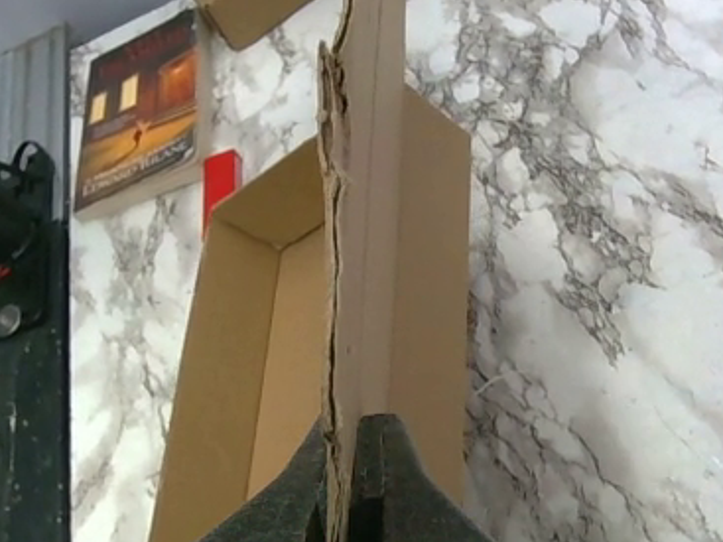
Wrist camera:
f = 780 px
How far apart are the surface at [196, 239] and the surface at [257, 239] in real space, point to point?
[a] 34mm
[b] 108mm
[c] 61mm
b
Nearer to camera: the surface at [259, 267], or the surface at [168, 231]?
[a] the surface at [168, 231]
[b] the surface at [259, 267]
b
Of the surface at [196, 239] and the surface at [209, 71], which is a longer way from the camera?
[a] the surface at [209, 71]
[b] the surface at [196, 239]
a
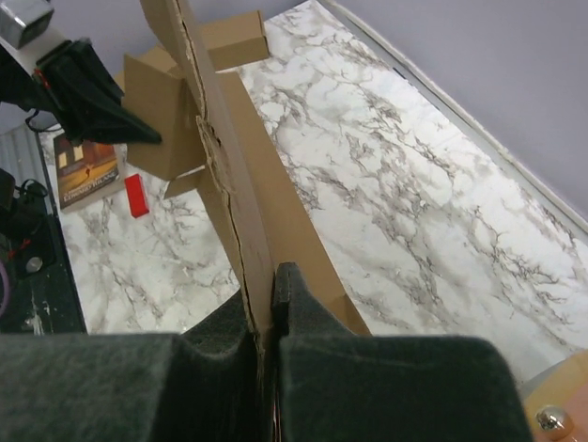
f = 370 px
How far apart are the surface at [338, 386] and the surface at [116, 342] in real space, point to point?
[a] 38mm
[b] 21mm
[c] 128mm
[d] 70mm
b
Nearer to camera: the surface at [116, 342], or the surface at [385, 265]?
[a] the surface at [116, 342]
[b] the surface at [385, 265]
a
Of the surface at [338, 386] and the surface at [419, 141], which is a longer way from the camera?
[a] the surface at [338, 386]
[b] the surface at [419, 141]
b
